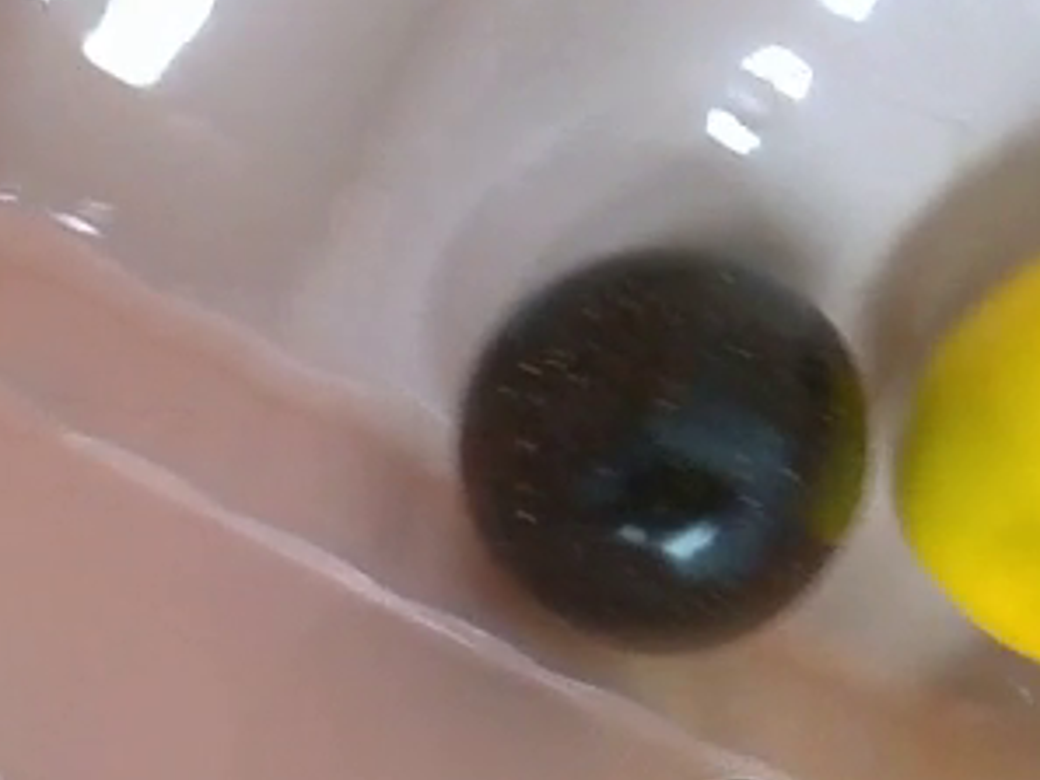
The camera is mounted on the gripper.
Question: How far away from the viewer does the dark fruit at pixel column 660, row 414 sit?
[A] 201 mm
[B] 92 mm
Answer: A

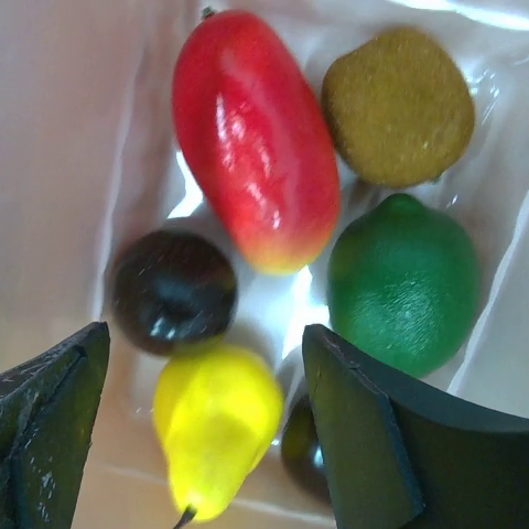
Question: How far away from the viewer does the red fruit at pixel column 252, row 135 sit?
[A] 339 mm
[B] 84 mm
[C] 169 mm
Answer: C

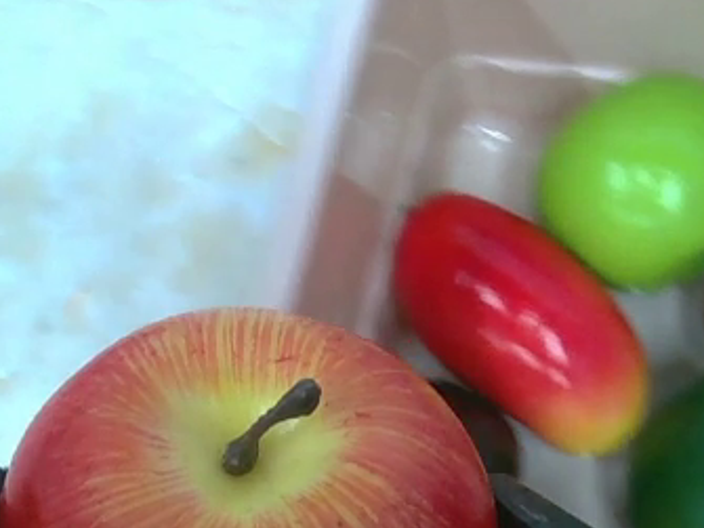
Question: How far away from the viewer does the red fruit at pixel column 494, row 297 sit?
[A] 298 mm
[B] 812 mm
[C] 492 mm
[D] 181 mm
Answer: A

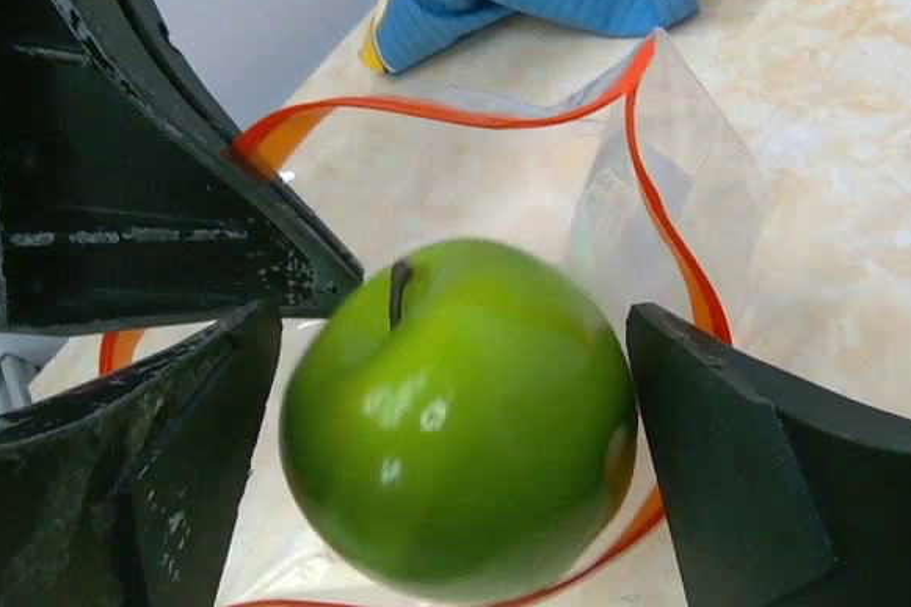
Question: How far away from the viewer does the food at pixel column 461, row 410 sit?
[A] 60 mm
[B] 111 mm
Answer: B

